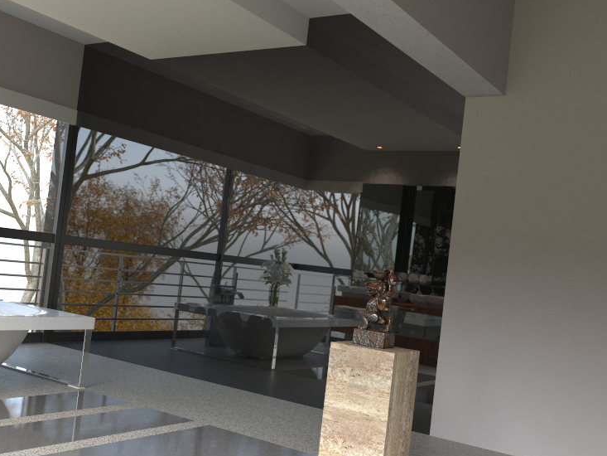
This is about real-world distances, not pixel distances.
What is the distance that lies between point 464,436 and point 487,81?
90.3 inches

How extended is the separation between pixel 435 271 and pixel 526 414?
3.56 ft

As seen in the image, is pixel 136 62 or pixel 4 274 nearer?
pixel 136 62

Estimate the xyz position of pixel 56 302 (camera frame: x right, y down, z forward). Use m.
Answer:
(-2.44, 0.73, 7.11)

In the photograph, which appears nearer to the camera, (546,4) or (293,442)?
(293,442)

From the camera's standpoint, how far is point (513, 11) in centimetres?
500

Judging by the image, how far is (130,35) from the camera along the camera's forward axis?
6.06 metres

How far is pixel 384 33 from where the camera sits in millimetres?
3962

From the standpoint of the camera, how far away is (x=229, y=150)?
6.16 meters

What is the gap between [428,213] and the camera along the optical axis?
17.0ft

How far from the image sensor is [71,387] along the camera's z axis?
5.08m

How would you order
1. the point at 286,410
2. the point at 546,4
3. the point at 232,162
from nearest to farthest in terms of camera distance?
the point at 546,4 → the point at 286,410 → the point at 232,162

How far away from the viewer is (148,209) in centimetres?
658

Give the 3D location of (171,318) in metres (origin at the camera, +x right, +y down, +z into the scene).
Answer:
(-1.14, 0.79, 6.31)

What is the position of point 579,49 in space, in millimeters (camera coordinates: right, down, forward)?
(1733, -1124, 4775)

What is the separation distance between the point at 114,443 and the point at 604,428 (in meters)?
2.85

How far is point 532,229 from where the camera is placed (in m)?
4.80

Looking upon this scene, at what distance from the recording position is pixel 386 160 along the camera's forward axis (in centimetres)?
539

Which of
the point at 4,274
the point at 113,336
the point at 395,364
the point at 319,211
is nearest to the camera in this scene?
the point at 395,364

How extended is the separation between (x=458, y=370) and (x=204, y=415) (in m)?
1.71

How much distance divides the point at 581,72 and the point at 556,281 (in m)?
1.32

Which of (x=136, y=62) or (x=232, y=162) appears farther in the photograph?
(x=136, y=62)

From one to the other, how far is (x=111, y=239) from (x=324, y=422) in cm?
395
